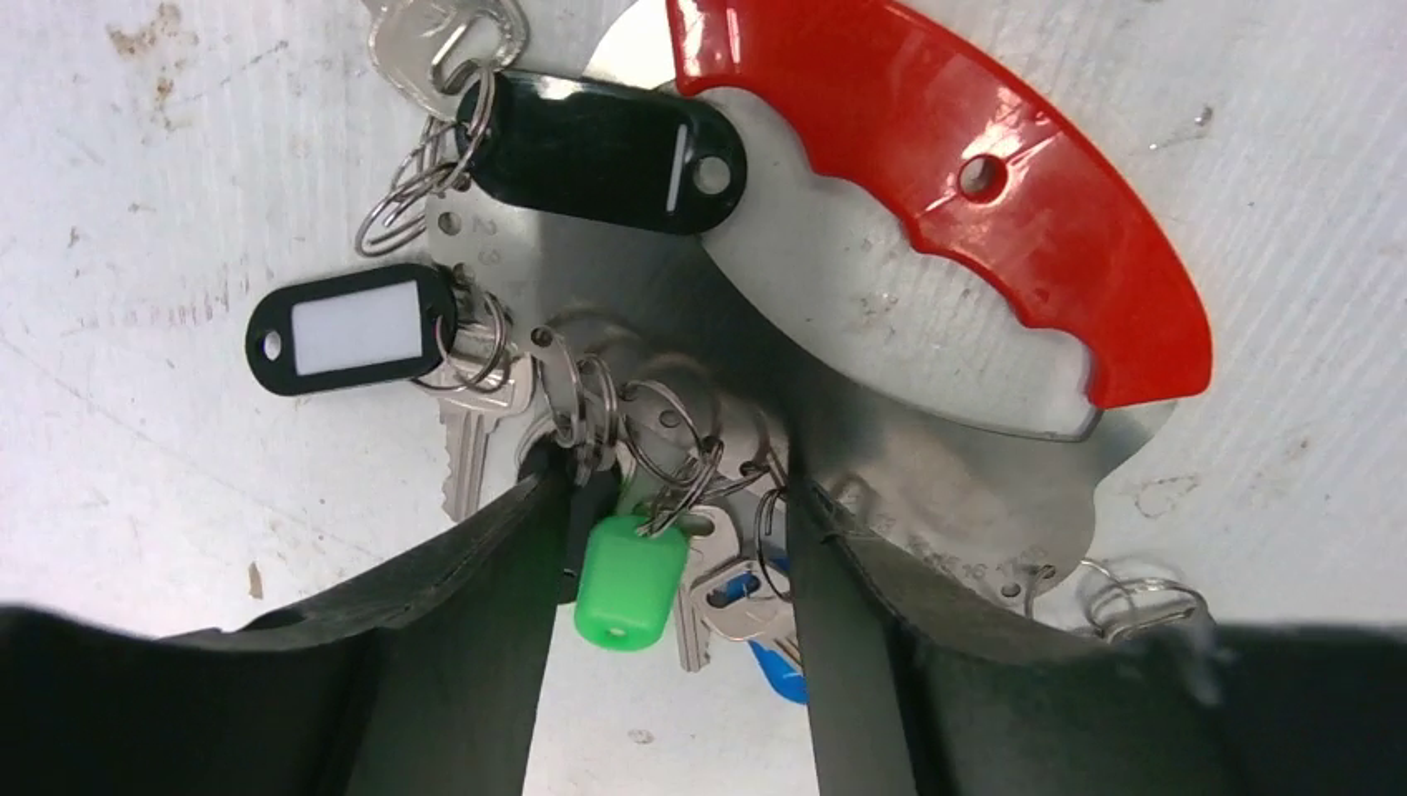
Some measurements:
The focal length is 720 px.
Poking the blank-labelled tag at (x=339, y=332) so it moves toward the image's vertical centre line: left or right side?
left
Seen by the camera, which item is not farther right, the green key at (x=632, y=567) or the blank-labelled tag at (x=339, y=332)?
the blank-labelled tag
